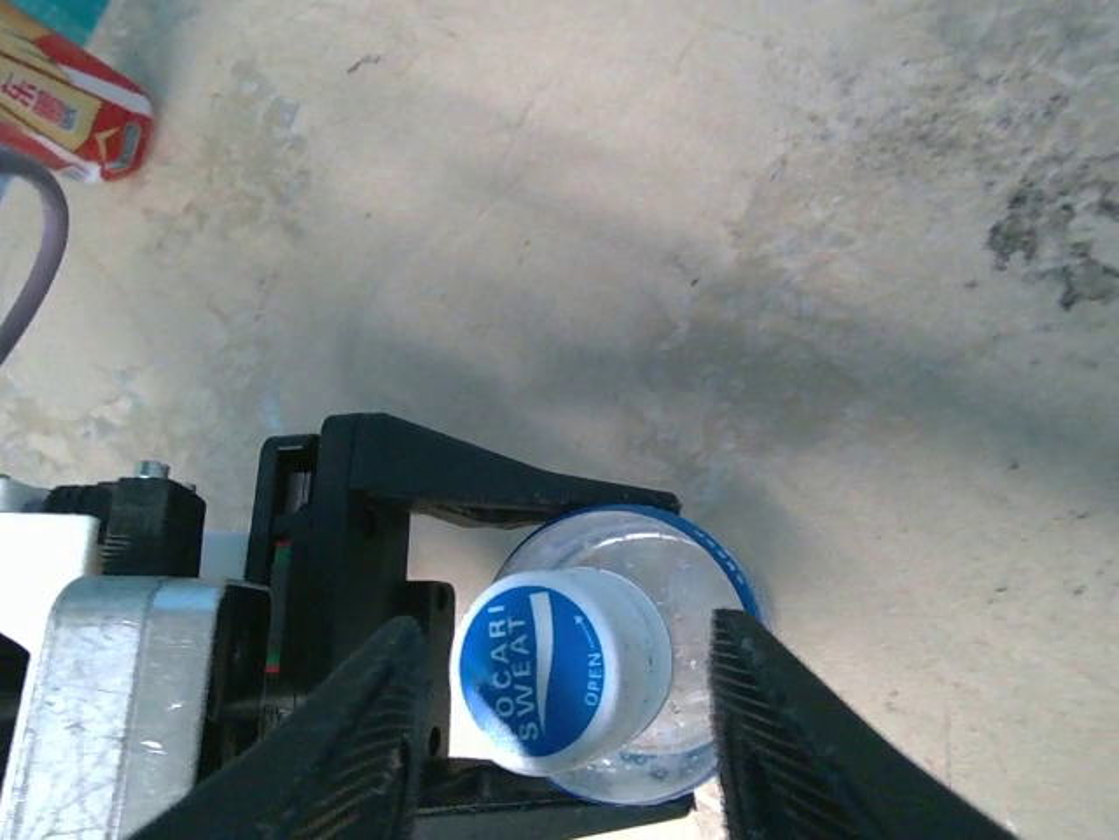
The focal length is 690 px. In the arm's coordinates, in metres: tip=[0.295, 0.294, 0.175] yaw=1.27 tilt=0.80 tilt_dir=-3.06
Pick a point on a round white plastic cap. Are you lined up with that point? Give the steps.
Round white plastic cap: at (563, 672)
Where the gripper would land if it went straight down: (574, 648)
Offset right in the image ≈ -0.002 m
Offset up in the image ≈ -0.004 m
Image right, in the arm's axes = (cos(yaw), sin(yaw)) = (cos(1.27), sin(1.27)) = (0.296, 0.955)
Image up, in the arm's axes = (-sin(yaw), cos(yaw)) = (-0.955, 0.296)
Move = offset right × image right + offset up × image up = -0.002 × (0.296, 0.955) + (-0.004) × (-0.955, 0.296) = (0.003, -0.003) m
Target = tip + move = (0.295, 0.294) + (0.003, -0.003) = (0.298, 0.291) m
Length of the move = √(0.003² + (-0.003)²) = 0.004 m
Lined up (within 0.02 m)? 0.004 < 0.02, so yes
